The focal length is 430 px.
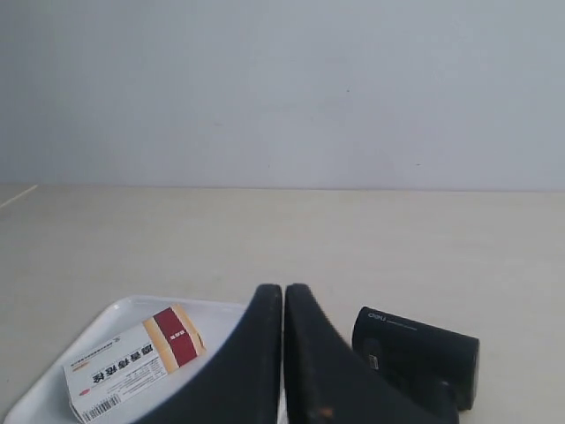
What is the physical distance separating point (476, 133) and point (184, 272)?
0.415 meters

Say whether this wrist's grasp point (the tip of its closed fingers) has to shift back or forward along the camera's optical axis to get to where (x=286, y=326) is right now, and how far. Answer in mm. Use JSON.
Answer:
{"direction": "back", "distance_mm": 20}

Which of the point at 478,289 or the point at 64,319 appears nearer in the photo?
the point at 478,289

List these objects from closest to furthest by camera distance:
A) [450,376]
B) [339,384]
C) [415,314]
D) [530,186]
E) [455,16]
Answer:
[339,384]
[450,376]
[415,314]
[455,16]
[530,186]

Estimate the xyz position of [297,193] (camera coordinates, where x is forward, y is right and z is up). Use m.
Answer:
(0.700, 0.025, 0.001)

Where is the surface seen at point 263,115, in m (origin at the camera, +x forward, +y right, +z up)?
(0.652, -0.027, 0.118)

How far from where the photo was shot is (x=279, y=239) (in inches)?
23.40

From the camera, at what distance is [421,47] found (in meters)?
0.520

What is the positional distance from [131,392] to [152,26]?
19.13 inches

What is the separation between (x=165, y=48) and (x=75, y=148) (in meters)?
0.326

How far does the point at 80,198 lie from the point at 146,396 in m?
0.543

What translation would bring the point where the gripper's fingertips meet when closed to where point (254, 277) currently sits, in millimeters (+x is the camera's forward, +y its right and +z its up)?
(412, -34, -69)

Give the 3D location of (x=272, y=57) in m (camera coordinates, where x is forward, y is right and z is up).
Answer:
(0.596, -0.012, 0.186)

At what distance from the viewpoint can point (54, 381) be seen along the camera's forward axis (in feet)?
1.466

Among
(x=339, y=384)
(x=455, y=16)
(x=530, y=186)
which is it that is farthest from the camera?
(x=530, y=186)

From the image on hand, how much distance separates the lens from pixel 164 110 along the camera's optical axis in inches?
28.13

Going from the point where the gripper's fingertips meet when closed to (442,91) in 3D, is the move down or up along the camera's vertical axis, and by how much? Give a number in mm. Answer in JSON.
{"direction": "up", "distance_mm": 160}

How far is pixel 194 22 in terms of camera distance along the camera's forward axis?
0.608m

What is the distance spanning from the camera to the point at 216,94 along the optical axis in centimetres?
66.1

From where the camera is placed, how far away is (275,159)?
0.690 m

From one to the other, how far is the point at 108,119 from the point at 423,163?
0.535 metres

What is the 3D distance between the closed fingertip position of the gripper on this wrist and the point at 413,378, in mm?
245

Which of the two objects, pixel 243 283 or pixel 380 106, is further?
pixel 380 106

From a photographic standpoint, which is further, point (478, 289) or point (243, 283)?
point (243, 283)

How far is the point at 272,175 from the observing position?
0.711 m

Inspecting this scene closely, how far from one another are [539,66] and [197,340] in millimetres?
472

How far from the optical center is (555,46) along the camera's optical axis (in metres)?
0.471
